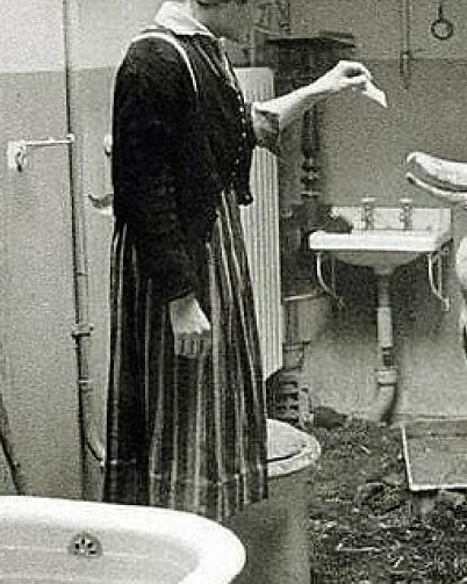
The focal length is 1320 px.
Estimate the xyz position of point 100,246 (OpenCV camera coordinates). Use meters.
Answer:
(-0.19, -0.07, 1.91)

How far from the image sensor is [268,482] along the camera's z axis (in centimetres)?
204

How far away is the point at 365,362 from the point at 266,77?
1.59ft

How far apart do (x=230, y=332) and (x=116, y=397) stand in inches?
7.5

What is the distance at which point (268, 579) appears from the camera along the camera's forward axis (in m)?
2.03

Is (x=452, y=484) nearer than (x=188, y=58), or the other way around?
(x=188, y=58)

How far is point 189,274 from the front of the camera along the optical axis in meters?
1.86

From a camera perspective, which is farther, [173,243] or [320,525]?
[320,525]

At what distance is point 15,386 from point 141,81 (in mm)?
513

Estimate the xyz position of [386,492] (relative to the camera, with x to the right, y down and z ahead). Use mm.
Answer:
(250, 329, 2165)

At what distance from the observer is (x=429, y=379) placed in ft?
6.84

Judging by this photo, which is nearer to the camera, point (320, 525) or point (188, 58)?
point (188, 58)

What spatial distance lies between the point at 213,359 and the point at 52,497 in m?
0.33

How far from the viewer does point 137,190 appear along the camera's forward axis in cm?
180

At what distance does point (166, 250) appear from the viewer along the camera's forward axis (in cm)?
183

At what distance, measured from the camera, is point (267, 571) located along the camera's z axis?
2037mm

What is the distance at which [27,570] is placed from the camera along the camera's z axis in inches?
74.1

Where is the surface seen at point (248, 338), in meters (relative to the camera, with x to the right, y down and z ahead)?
(0.02, 0.07, 1.96)

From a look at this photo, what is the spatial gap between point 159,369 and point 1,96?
0.46 metres

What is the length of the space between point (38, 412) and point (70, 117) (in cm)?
44

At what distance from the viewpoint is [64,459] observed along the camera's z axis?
2.00 metres
